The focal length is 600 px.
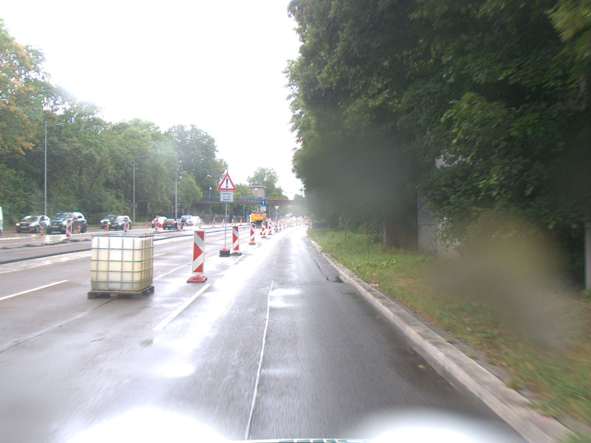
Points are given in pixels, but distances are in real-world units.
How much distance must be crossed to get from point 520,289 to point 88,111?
63.9 m

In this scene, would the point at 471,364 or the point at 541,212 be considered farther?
the point at 541,212

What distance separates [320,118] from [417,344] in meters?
16.7

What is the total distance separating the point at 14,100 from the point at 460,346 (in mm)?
48546

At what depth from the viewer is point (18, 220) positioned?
53541 millimetres

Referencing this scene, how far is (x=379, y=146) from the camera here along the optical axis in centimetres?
2300

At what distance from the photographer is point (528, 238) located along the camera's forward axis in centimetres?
1069

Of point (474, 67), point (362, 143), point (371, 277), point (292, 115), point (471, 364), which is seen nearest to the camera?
point (471, 364)

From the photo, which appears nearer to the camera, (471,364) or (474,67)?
(471,364)

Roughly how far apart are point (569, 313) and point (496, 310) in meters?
1.03

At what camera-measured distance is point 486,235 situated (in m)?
11.2

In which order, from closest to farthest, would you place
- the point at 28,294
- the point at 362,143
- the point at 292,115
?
the point at 28,294
the point at 362,143
the point at 292,115

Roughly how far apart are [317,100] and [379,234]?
384 inches

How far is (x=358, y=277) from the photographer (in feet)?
49.3

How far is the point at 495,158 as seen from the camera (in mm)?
11126

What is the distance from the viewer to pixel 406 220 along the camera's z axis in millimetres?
24310

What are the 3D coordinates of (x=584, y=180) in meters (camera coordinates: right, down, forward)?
(4.78, -0.65, 9.89)

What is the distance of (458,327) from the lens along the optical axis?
769 cm

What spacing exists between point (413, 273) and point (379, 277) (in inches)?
34.1

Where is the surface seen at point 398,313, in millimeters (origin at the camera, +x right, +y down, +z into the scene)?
(1593, 1368, 9288)

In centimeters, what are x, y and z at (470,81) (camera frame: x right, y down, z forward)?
(333, -254, 1132)

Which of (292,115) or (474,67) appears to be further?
(292,115)

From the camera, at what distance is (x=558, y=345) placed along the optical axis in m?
6.36
